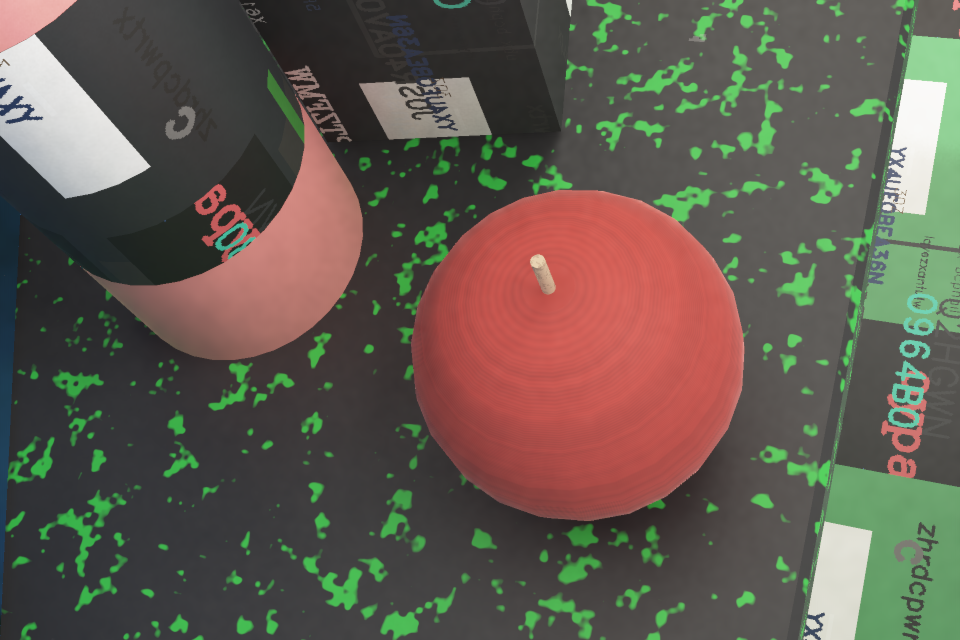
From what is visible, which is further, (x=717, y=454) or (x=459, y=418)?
(x=717, y=454)

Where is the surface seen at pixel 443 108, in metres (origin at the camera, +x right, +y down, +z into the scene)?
(-0.009, -0.050, 0.298)

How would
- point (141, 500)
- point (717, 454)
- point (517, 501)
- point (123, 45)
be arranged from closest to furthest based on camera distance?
point (123, 45) < point (517, 501) < point (717, 454) < point (141, 500)

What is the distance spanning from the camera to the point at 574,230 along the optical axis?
8.87 inches

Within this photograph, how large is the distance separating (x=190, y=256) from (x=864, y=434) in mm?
752

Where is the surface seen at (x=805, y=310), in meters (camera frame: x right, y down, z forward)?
(0.069, -0.002, 0.270)

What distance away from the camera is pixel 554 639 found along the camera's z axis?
253 millimetres

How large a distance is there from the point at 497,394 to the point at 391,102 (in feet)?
0.341

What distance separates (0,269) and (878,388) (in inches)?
29.32

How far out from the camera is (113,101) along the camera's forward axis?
213mm

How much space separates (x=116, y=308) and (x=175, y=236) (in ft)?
0.236

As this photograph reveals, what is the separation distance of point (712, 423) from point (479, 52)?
0.329ft

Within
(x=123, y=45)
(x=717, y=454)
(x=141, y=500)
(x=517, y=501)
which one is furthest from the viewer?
(x=141, y=500)

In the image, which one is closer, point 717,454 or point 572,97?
point 717,454

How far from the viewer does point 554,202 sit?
233 mm

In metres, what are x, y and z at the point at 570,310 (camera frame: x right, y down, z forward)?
(0.015, -0.002, 0.217)

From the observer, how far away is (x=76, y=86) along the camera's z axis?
0.207 metres

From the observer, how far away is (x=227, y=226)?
0.253m

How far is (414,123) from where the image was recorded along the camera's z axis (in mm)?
305

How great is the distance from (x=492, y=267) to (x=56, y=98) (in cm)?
7.8

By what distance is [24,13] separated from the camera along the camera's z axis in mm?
191

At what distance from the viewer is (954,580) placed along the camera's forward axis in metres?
0.864
